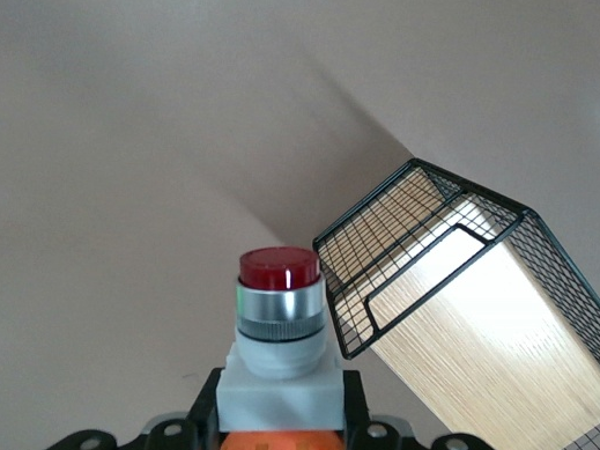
What's the depth of point <561, 448> in this frame?
A. 646 mm
B. 441 mm
Answer: B
Pick the farther one: point <121, 297> or point <252, 19>.
A. point <252, 19>
B. point <121, 297>
Answer: B
Can you tell if the dark red cap at pixel <278, 268> is closer to the camera than the basket at pixel <483, 330>?
A. No
B. Yes
Answer: B
What's the camera's distance to point <213, 65>?
A. 258 mm
B. 479 mm
Answer: B
Which one is closer up, point <293, 301> or point <135, 258>?
A. point <135, 258>
B. point <293, 301>
Answer: B
